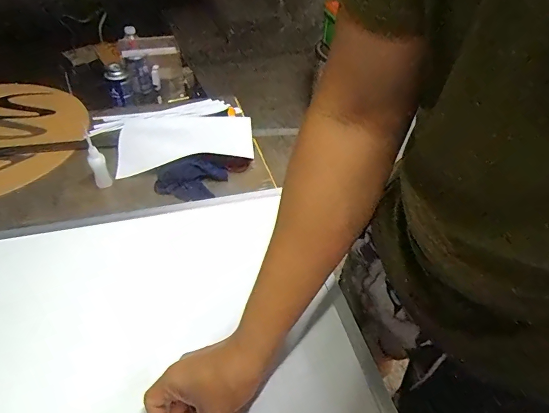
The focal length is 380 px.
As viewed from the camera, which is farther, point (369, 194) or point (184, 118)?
point (184, 118)

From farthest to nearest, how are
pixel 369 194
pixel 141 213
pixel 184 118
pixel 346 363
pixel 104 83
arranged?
pixel 104 83 → pixel 184 118 → pixel 141 213 → pixel 346 363 → pixel 369 194

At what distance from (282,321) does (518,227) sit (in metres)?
0.21

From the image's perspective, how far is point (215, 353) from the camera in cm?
37.1

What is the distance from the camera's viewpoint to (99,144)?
794mm

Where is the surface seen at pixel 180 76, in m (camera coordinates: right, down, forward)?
(-0.298, -0.410, 1.211)

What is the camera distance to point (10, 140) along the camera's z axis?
77.9 cm

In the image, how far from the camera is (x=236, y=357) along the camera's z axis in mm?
366

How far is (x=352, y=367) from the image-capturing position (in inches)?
19.38

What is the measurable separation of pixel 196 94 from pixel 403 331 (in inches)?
40.95

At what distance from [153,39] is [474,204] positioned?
105.5 centimetres

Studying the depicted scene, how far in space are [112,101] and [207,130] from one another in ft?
1.33

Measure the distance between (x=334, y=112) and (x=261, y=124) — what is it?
204.6 centimetres

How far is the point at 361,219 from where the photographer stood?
0.36 meters

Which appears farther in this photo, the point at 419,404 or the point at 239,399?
the point at 419,404

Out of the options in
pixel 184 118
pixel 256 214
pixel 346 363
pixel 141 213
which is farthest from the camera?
pixel 184 118

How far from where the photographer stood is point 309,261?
1.183 ft

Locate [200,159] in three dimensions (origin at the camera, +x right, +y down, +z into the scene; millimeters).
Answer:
(-138, -87, 714)

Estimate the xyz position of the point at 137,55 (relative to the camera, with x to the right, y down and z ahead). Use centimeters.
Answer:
(-37.4, -41.4, 104.8)

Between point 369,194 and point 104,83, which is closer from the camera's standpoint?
point 369,194

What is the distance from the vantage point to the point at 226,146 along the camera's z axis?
2.836 ft

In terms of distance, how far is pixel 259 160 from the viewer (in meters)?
0.78

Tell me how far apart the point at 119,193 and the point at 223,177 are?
0.636 feet
